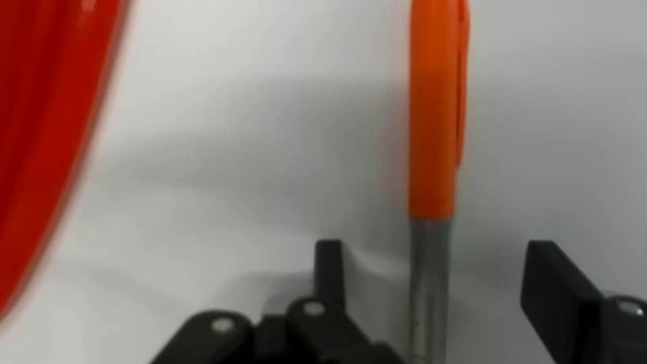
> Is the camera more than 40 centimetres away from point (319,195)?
No.
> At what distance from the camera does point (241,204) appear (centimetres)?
About 16.5 centimetres.
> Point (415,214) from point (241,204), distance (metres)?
About 0.049 metres.
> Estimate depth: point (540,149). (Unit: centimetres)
About 17.0 centimetres.
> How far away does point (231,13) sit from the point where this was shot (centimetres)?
About 15.3 centimetres.
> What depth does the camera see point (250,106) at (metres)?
About 0.159 metres.
